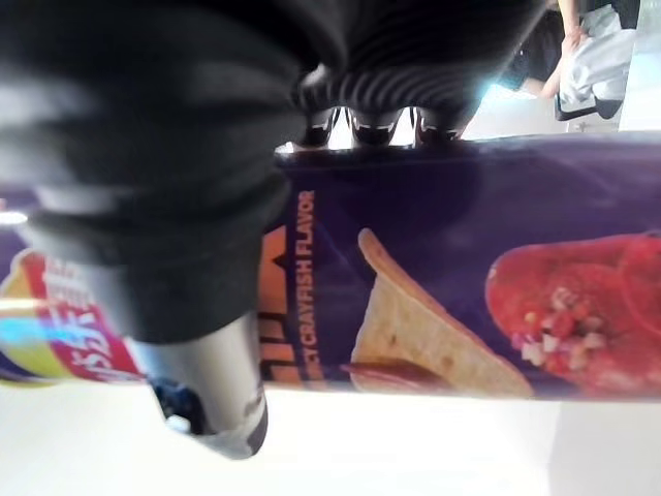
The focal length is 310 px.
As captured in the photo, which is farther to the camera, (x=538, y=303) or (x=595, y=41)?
(x=595, y=41)

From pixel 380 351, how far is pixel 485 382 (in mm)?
31

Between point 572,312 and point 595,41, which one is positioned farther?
point 595,41

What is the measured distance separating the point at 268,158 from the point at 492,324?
6.8 centimetres

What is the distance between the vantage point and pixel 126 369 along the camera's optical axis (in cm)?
9.1

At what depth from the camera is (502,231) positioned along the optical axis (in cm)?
7.5

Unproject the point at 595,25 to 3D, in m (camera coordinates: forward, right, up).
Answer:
(1.012, 0.915, 0.783)

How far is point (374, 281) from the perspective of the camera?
0.08 m

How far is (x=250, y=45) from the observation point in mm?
48

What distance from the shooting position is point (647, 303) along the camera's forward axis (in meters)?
0.07

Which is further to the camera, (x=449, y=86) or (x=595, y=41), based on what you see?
(x=595, y=41)

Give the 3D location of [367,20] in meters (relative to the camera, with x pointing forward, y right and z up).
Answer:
(0.052, 0.008, 0.040)

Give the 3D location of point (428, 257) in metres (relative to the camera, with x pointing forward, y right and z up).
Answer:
(0.077, 0.026, 0.000)

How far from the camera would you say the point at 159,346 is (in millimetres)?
65

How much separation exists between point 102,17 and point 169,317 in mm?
48

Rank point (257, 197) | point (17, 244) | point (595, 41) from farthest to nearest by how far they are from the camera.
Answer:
point (595, 41), point (17, 244), point (257, 197)

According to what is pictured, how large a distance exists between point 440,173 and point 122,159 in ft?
0.22

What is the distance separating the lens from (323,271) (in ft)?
0.27

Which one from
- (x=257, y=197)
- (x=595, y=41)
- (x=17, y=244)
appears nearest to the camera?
(x=257, y=197)

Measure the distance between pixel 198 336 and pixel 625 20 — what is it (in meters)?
1.56

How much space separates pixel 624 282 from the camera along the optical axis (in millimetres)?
74

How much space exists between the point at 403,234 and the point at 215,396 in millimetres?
58

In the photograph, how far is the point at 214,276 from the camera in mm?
61
